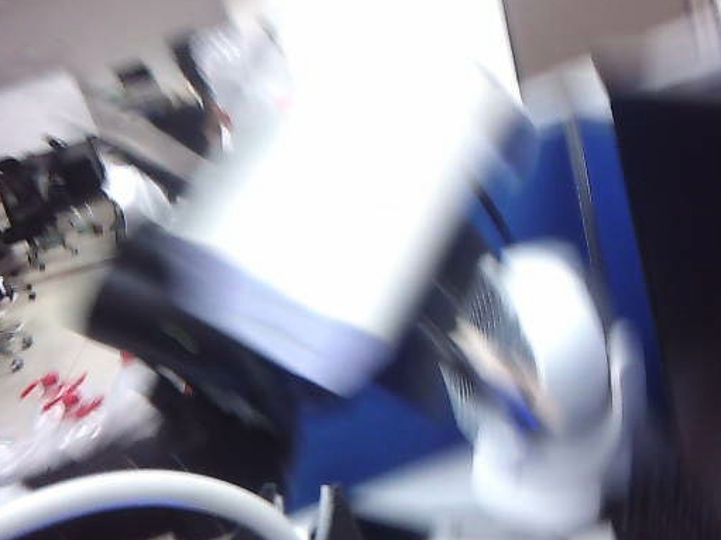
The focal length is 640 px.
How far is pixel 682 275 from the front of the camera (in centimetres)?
46.0

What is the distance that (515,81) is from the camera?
174.9 cm

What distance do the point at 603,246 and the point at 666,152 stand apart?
19.66 inches

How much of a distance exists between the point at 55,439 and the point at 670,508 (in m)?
1.790

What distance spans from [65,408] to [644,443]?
189.0 cm

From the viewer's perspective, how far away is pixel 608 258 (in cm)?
88.7

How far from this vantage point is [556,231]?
906 mm

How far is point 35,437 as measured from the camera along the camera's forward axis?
6.584 feet

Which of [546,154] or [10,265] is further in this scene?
[10,265]

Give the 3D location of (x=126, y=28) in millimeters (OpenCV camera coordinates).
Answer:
(-1888, -1946, 5132)

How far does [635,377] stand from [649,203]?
34.1 centimetres

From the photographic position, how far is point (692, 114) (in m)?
0.378

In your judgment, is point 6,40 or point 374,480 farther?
point 6,40

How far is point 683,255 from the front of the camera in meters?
0.448

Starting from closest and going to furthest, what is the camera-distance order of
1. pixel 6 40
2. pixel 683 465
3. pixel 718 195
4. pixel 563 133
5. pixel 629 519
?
pixel 718 195 < pixel 683 465 < pixel 629 519 < pixel 563 133 < pixel 6 40

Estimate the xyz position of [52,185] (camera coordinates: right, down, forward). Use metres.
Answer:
(-2.101, -0.580, 4.387)

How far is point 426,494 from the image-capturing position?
0.945 metres

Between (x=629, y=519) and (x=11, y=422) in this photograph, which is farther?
(x=11, y=422)

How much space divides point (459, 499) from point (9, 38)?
17.983 ft

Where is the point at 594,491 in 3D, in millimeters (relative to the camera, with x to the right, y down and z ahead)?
(287, 271, 800)

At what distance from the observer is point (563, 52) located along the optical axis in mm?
1793

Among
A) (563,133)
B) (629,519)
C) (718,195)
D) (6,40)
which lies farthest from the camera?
(6,40)

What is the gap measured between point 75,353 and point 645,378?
2.391 m
